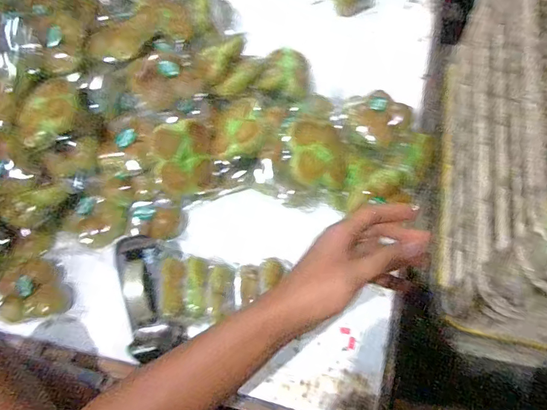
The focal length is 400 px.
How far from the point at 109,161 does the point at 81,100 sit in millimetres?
109

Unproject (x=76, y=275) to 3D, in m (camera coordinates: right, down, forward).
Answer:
(-0.365, 0.133, 0.733)

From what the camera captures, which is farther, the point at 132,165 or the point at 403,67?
the point at 403,67

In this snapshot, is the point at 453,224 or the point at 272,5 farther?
the point at 272,5

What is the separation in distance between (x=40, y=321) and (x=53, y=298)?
0.047 metres

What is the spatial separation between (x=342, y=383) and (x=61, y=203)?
0.580 metres

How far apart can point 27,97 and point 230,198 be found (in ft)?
1.254

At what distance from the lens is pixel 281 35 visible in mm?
1021

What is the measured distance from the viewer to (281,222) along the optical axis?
2.536ft

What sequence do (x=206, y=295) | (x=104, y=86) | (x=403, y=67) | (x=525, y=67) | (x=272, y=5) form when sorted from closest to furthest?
(x=525, y=67) < (x=206, y=295) < (x=104, y=86) < (x=403, y=67) < (x=272, y=5)

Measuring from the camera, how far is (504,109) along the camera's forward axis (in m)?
0.553

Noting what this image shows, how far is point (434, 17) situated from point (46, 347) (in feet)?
3.482

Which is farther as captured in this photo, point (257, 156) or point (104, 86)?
point (104, 86)

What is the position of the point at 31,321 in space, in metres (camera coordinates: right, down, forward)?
(-0.420, 0.205, 0.680)

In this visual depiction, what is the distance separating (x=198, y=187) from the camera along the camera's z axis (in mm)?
736

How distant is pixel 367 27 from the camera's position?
3.281 ft

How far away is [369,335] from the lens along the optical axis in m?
0.673

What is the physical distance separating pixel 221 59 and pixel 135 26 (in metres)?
0.186

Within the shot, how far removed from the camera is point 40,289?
0.675 m

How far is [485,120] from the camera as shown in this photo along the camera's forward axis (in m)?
0.615

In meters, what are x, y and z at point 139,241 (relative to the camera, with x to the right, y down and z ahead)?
(-0.224, 0.063, 0.662)

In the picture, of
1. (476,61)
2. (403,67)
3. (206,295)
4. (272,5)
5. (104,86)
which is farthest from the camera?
(272,5)

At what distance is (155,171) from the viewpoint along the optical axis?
71.0cm
